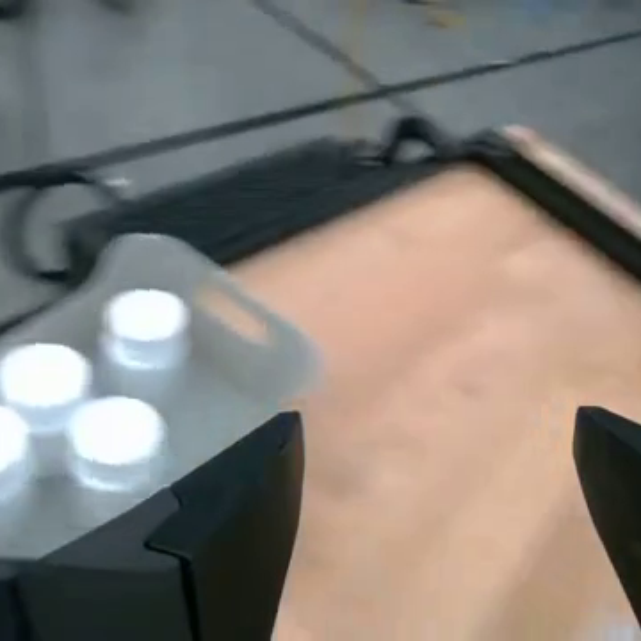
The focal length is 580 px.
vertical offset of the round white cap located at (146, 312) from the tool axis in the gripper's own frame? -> down by 1.6 inches
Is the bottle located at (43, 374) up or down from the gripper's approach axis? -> down
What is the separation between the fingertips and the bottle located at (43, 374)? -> ~8.8 inches
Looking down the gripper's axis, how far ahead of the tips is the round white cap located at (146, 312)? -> ~7.6 inches
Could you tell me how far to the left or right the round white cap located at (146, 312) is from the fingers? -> left by 5.3 inches
